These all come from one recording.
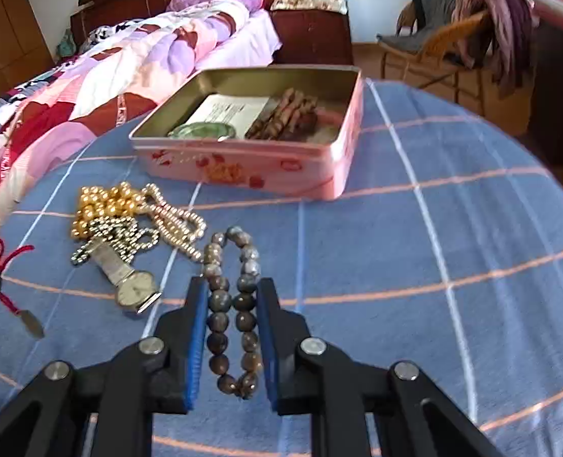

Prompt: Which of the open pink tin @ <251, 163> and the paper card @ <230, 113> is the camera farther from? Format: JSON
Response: {"estimate": "paper card"}

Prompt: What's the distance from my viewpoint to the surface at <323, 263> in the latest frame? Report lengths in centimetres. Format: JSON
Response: {"estimate_cm": 19.7}

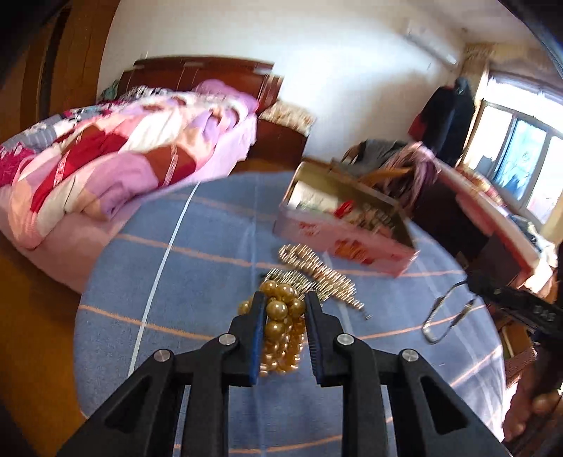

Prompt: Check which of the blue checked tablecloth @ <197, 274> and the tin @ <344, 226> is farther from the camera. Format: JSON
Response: {"estimate": "tin"}

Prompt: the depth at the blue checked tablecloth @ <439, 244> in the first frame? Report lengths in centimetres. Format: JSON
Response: {"estimate_cm": 18.9}

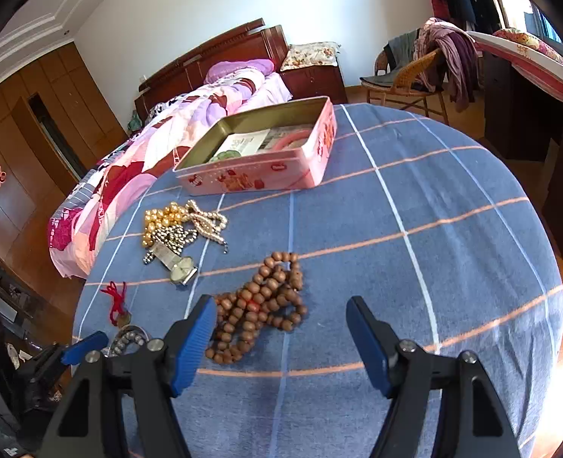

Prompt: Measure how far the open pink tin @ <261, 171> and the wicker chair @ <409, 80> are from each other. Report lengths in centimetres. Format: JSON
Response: {"estimate_cm": 101.9}

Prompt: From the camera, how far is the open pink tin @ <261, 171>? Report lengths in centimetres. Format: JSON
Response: {"estimate_cm": 24.0}

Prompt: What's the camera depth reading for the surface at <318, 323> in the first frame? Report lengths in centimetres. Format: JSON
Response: {"estimate_cm": 16.8}

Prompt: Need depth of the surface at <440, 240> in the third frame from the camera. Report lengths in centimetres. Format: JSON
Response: {"estimate_cm": 14.0}

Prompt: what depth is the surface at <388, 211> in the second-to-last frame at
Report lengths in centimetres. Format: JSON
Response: {"estimate_cm": 37.6}

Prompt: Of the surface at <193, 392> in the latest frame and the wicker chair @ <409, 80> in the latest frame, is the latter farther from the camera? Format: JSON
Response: {"estimate": true}

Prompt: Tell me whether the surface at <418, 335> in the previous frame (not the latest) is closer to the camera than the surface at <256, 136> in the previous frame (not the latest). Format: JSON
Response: {"estimate": true}

